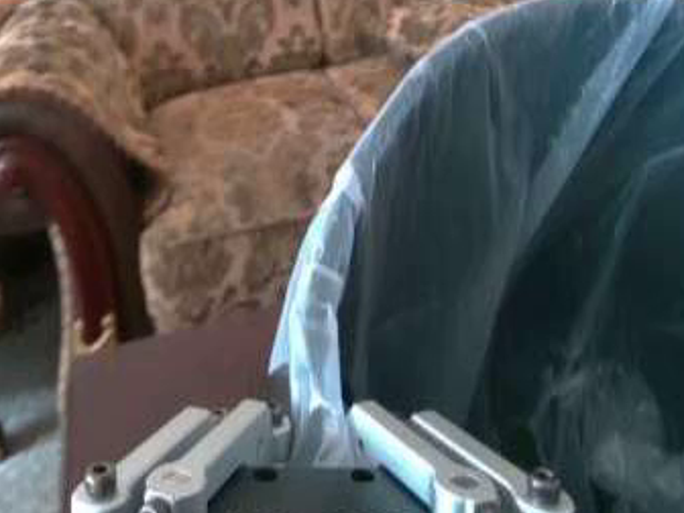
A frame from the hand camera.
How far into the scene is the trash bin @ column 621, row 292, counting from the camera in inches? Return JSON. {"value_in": 13.0}
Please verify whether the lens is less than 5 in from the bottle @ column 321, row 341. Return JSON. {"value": null}
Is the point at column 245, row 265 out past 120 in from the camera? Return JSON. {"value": false}
